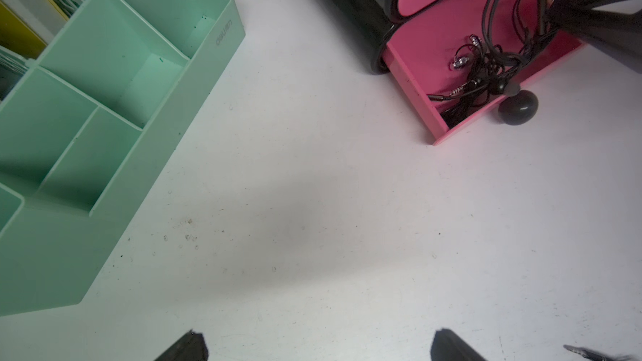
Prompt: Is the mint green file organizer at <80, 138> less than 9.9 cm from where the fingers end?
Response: No.

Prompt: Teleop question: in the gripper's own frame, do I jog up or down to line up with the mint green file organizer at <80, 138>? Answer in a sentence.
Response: In the end effector's frame, pointing straight at the mint green file organizer at <80, 138> requires the gripper to move up.

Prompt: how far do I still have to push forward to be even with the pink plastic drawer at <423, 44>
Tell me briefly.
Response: About 25.6 cm, forward only.

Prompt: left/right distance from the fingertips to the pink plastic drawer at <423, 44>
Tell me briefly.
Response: For the pink plastic drawer at <423, 44>: 11.7 cm right.

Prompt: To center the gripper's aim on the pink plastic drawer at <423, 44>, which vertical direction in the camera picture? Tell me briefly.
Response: Direction: up.

